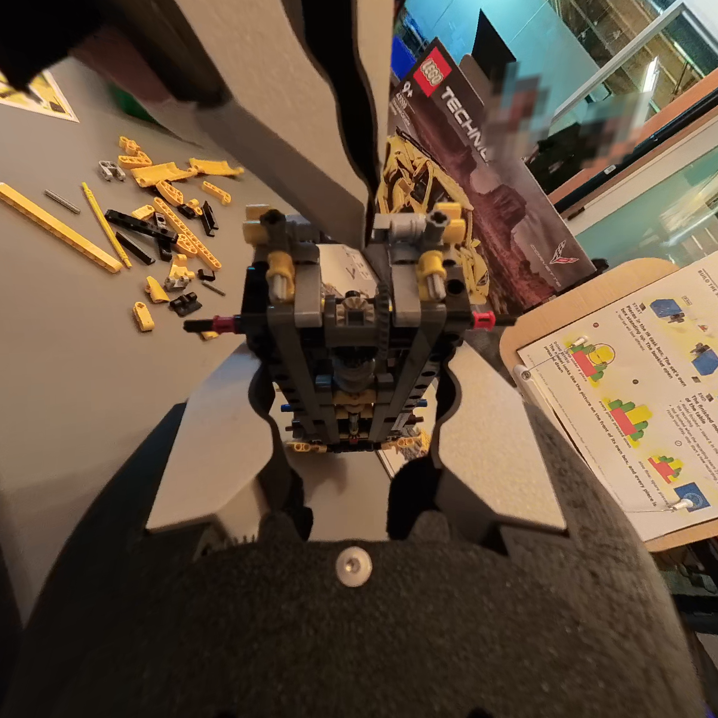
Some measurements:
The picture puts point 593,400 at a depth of 15.9 inches.
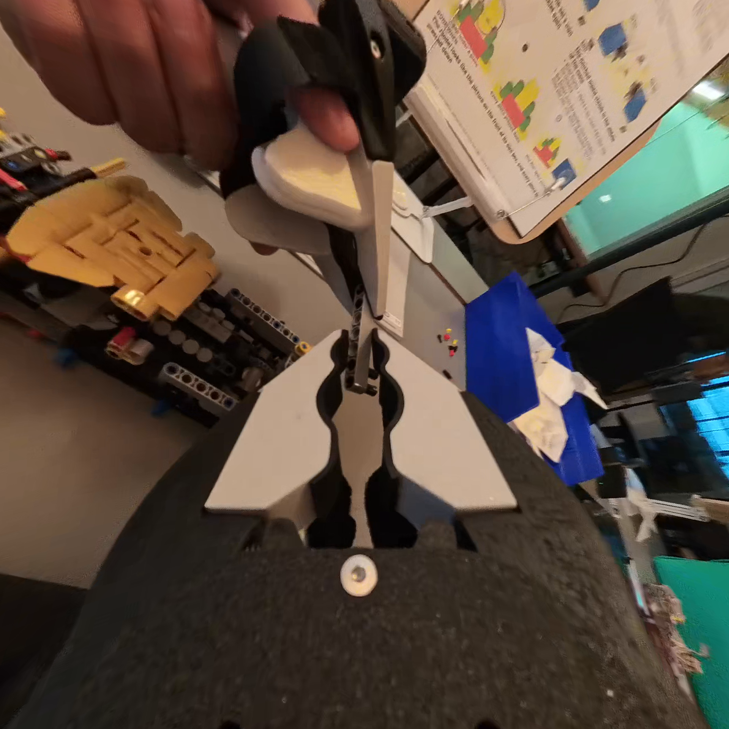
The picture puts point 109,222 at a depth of 5.3 inches.
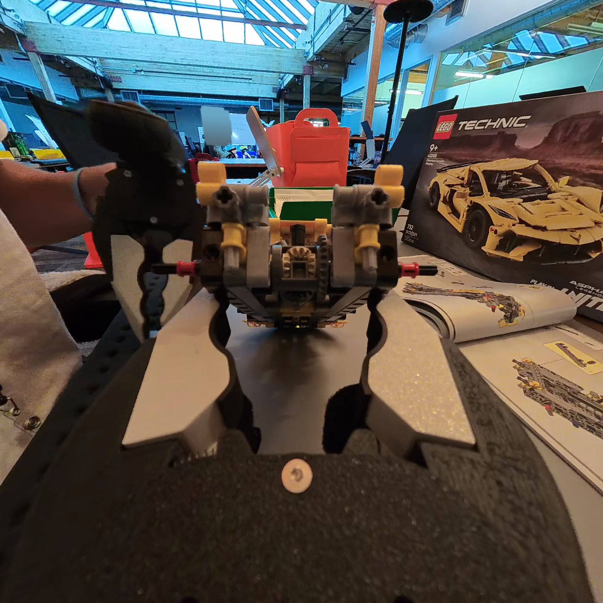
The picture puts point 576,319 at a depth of 13.9 inches.
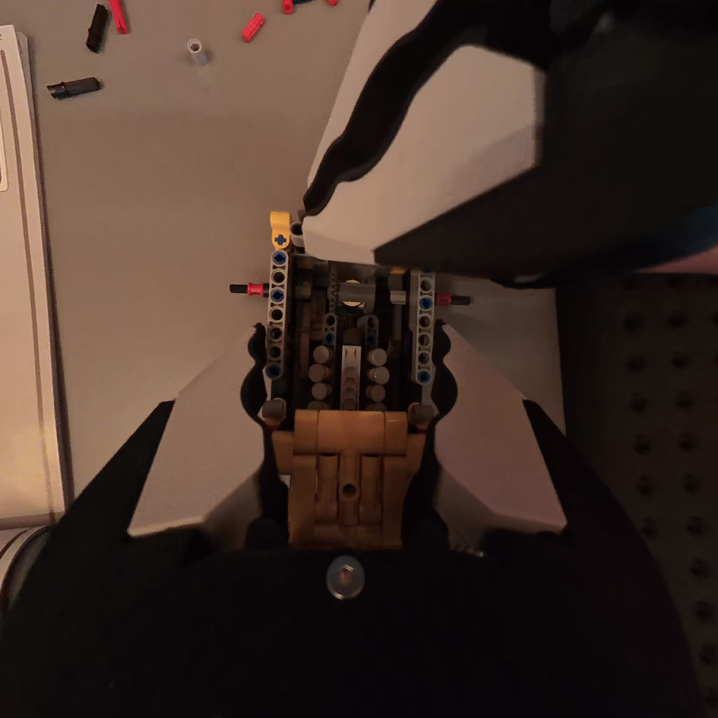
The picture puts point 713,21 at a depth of 1.1 inches.
